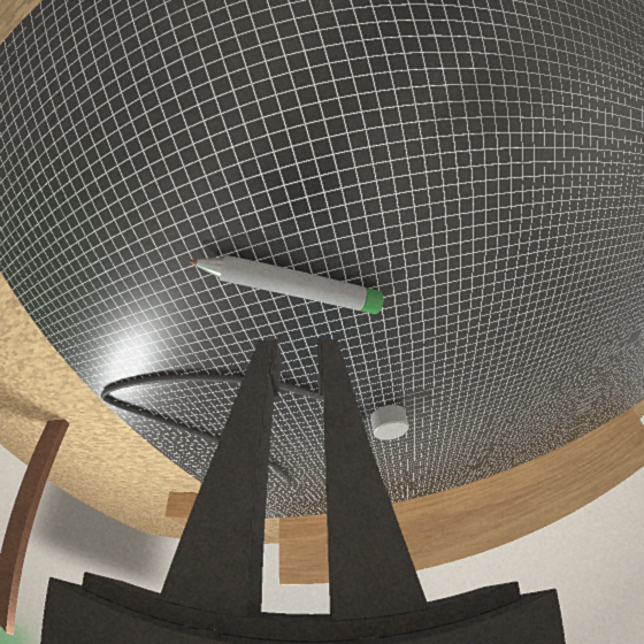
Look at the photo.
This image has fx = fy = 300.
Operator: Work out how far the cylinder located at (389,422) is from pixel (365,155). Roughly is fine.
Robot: 229 millimeters
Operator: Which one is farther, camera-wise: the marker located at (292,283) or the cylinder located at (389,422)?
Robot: the cylinder
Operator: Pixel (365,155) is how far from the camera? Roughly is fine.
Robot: 146 millimeters
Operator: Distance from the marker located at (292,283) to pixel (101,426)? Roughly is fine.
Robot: 2044 millimeters
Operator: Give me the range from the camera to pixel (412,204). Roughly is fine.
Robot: 164 millimeters
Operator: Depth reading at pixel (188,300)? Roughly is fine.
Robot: 198 millimeters
